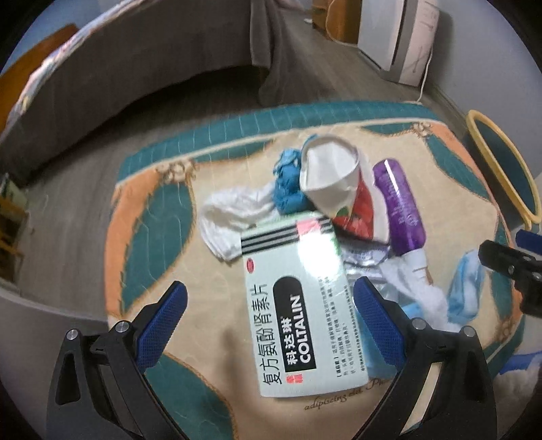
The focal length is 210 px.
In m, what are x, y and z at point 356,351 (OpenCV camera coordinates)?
(0.050, 0.076, 0.099)

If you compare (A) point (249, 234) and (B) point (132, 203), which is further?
(B) point (132, 203)

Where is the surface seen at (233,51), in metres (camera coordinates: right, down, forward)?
(-0.111, -0.499, 0.448)

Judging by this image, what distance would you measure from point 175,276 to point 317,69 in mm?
980

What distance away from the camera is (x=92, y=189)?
20.74 inches

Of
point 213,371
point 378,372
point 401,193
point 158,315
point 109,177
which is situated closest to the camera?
point 158,315

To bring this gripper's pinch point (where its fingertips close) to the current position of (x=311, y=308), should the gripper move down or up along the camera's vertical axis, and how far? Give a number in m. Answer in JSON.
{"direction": "down", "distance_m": 0.018}

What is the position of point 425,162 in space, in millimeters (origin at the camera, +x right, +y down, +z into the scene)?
(189, -74, 196)

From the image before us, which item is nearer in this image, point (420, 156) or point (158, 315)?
point (158, 315)

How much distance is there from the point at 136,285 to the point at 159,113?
0.768 metres

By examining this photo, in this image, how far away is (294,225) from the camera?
15.2 centimetres

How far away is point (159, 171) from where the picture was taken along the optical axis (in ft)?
0.672

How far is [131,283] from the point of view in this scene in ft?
0.526

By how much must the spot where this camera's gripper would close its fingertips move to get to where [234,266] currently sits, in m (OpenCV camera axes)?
(-0.030, 0.001, 0.036)

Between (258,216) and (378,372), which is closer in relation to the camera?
(378,372)

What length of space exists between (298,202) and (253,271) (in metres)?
0.065

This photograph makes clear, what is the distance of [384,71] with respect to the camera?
0.675 metres

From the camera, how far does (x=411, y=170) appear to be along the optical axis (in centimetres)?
19.4

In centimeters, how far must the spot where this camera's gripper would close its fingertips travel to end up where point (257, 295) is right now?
1.8

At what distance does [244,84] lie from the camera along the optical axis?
2.260ft

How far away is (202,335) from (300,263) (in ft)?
0.320

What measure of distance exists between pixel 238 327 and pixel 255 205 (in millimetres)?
102

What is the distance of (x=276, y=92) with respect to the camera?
0.585 metres

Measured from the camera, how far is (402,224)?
14.8cm

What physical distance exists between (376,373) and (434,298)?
0.070m

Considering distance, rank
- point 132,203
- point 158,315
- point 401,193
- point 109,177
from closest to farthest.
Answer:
1. point 158,315
2. point 401,193
3. point 132,203
4. point 109,177

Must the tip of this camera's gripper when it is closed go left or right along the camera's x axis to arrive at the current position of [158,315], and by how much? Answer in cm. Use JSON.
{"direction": "left", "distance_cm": 4.9}
